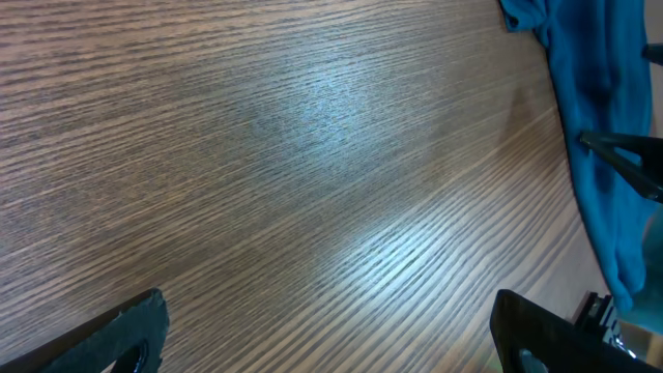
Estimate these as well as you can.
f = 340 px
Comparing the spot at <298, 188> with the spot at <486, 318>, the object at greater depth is the spot at <486, 318>.
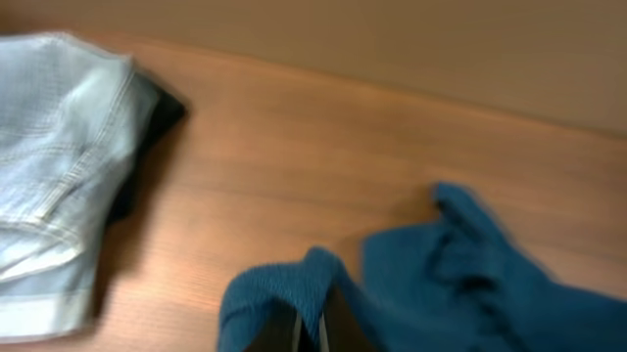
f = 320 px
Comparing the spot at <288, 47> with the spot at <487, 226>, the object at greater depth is the spot at <288, 47>.
